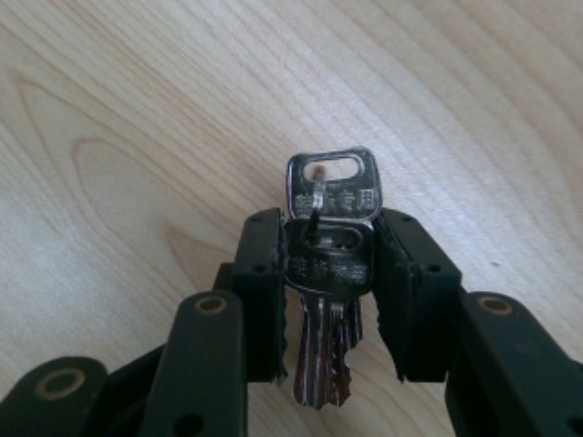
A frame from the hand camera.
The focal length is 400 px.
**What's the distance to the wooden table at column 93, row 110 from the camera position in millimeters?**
130

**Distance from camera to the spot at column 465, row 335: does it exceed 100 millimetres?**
No.

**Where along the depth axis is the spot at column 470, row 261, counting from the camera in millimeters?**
129

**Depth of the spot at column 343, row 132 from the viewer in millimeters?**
130

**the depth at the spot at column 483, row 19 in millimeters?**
129

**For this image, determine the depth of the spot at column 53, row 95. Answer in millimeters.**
130

